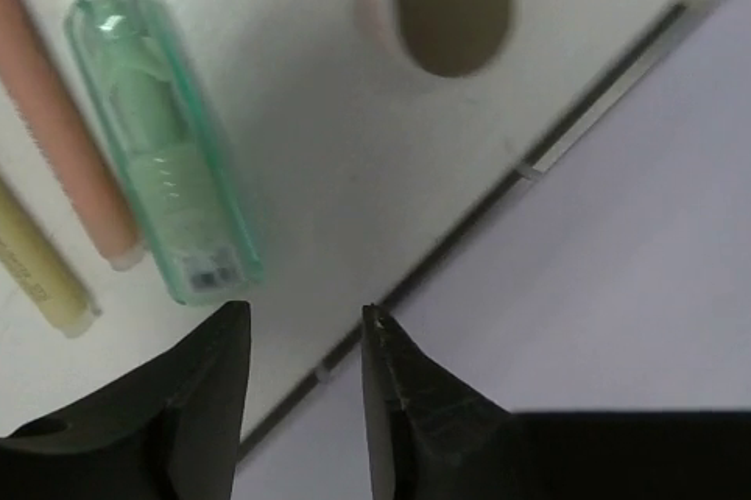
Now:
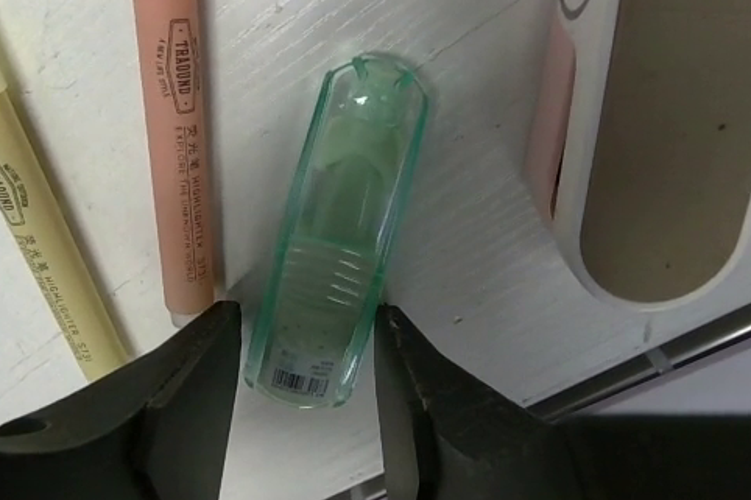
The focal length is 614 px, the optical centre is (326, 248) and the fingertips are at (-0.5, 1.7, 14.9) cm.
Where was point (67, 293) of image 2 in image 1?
[11, 240]
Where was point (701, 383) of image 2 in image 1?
[566, 181]
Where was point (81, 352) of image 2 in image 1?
[38, 293]
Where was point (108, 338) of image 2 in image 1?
[58, 275]
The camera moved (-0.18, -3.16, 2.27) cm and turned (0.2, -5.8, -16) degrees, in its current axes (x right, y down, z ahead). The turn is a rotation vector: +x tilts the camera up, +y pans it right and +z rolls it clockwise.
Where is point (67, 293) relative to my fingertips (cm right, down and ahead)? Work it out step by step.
Match in image 1: (11, 240)
Lens distortion: small
Corrected for the turn = (11, 240) rotated by (-0.2, 5.8, 16) degrees = (98, 168)
Parallax in y = 168 - 293 = -125 px
Pixels from centre = 168 - 248 = -80 px
Depth = (focal length * move down - pixels from centre * move ahead) / parallax = (614 * (-3.16) - (-80) * 2.27) / (-125) = (-1940.24 - (-181.6)) / (-125) = -1758.64 / (-125) = 14.1 cm
Right of the camera = (x - centre x) * depth / focal length = (67 - 326) * 14.1 / 614 = -5.9 cm
Down from the camera = (y - centre y) * depth / focal length = (293 - 248) * 14.1 / 614 = 1.0 cm
Offset = (right, down, depth) - fingertips = (-5.9, 1.0, 14.1) - (-0.5, 1.7, 14.9) = (-5.4, -0.7, -0.8) cm
Would the fingertips close on that exact spot? no
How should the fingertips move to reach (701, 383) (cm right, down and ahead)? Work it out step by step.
Match in image 1: (566, 181)
Lens distortion: small
Corrected for the turn = (566, 181) rotated by (-0.2, 5.8, 16) degrees = (650, 261)
Parallax in y = 261 - 383 = -122 px
Pixels from centre = 261 - 248 = 13 px
Depth = (focal length * move down - pixels from centre * move ahead) / parallax = (614 * (-3.16) - 13 * 2.27) / (-122) = (-1940.24 - 29.51) / (-122) = -1969.75 / (-122) = 16.1 cm
Right of the camera ~ 10.0 cm
Down from the camera ~ 3.6 cm
Offset = (right, down, depth) - fingertips = (10.0, 3.6, 16.1) - (-0.5, 1.7, 14.9) = (10.5, 1.9, 1.2) cm
Would the fingertips close on that exact spot? no
